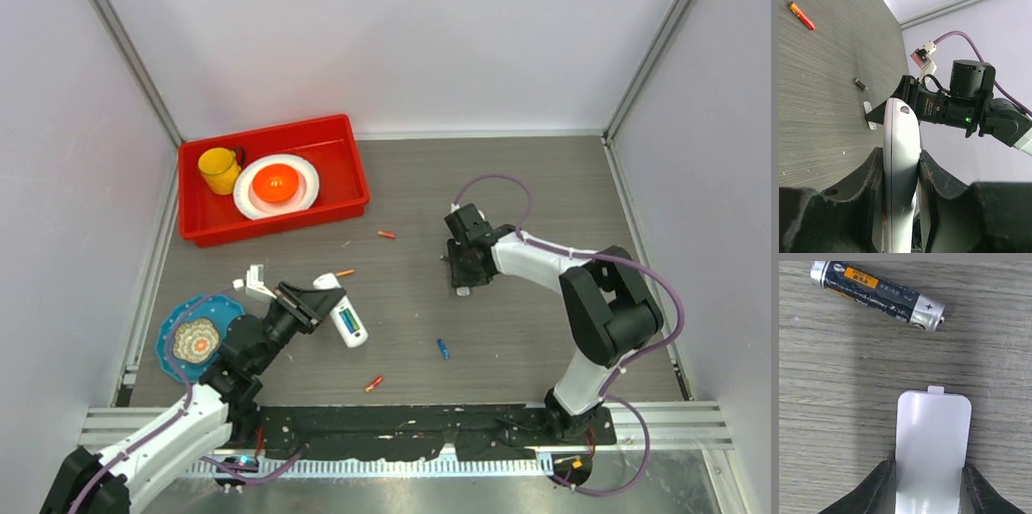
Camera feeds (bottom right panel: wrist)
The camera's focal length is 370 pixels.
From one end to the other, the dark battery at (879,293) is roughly four centimetres.
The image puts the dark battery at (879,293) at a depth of eleven centimetres.
